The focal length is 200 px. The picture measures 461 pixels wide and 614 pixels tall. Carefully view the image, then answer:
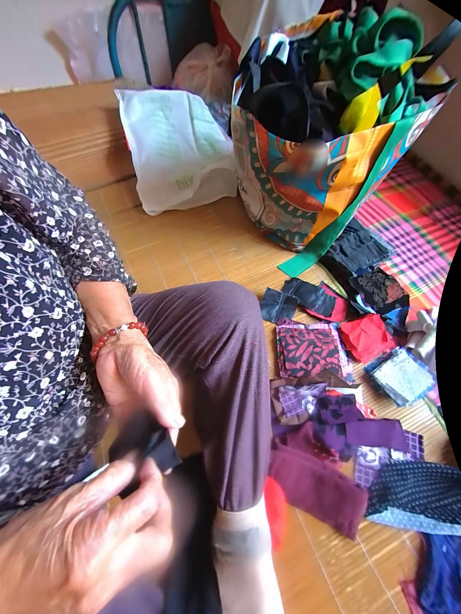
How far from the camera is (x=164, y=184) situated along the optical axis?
0.547 m

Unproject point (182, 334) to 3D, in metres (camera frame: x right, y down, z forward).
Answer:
(-0.066, 0.038, 0.269)

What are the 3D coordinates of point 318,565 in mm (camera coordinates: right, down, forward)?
(124, 365, 276)

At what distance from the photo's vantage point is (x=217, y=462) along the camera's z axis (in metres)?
0.261

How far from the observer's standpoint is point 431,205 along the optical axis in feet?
2.125

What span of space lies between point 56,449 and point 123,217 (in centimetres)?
51.3

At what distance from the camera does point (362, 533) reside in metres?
0.288

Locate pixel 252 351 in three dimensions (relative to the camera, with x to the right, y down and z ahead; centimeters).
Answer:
(3.0, 6.1, 26.6)

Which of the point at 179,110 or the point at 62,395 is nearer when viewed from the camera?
the point at 62,395

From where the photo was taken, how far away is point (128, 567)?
0.446 feet

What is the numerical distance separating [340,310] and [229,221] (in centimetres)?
36.1

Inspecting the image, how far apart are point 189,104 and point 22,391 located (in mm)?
799

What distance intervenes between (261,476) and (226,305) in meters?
0.237

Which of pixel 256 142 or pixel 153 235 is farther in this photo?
pixel 153 235

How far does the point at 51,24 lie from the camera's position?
1.917 feet

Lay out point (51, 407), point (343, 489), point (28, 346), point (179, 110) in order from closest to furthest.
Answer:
point (28, 346) → point (51, 407) → point (343, 489) → point (179, 110)

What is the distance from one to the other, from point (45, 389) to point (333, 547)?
0.432m

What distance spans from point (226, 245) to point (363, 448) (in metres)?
0.493

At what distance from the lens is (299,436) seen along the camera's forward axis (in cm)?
32.7

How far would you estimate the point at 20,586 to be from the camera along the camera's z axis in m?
0.116

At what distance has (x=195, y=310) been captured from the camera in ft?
0.872

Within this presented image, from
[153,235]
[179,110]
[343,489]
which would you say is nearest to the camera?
[343,489]

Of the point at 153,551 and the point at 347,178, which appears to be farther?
the point at 347,178
